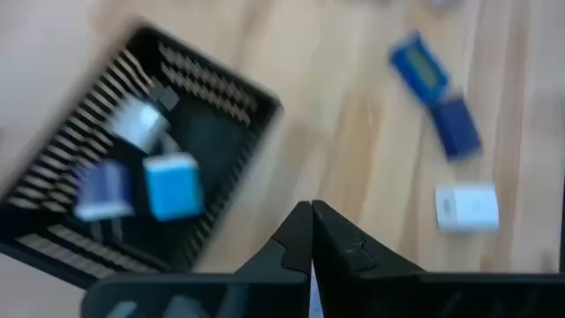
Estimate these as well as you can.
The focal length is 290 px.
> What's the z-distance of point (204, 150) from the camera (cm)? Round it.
23 centimeters
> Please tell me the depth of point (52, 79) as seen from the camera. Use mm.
216 millimeters
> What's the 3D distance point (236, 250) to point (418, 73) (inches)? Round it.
9 inches
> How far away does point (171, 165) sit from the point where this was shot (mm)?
191 millimeters
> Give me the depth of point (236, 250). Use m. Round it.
0.23 meters
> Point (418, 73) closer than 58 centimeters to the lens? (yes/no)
yes
